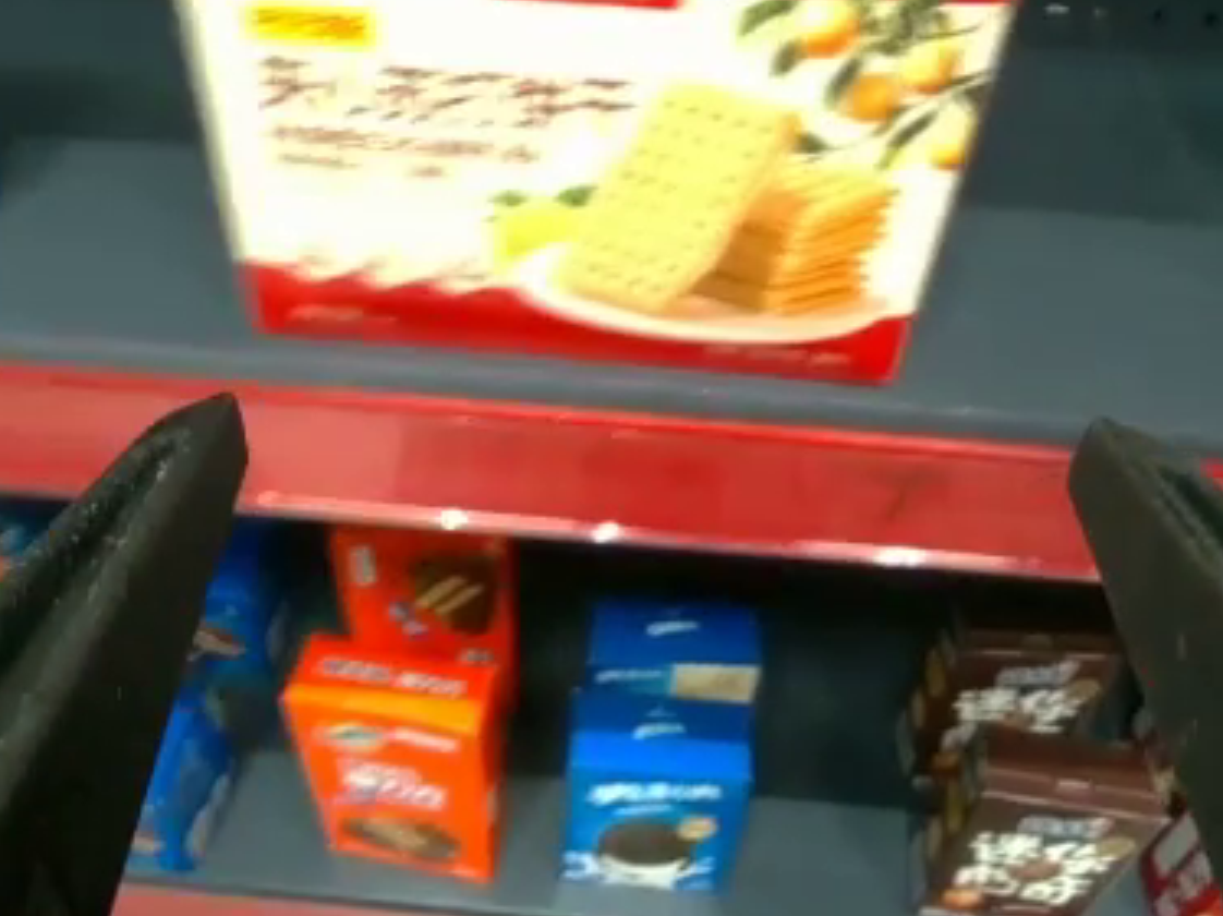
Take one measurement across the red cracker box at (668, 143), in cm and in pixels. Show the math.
Actual span: about 20.1 cm
Opposite edges: (207, 143), (976, 143)
Apparent span = 976 - 207 = 769 px
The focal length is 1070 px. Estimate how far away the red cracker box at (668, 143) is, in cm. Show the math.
Distance = focal length * actual span / apparent span = 1070 * 20.1 / 769 = 28.0 cm
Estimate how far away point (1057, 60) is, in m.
0.490
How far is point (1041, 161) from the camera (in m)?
0.424
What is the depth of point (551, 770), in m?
0.670
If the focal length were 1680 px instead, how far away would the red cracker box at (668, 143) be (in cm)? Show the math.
Distance = focal length * actual span / apparent span = 1680 * 20.1 / 769 = 43.9 cm
